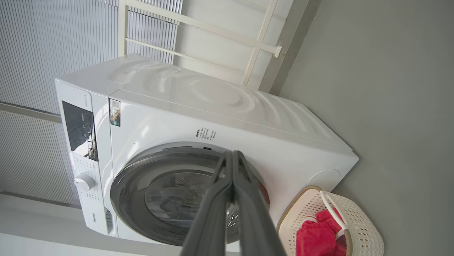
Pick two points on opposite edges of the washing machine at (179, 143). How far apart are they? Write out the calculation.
True span ≈ 88.9 cm
Edge pixels: (72, 168), (313, 114)
Apparent span = √((313 - 72)² + (168 - 114)²) = 247 px
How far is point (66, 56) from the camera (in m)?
1.296
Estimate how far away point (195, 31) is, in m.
1.245
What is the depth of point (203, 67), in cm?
137.6
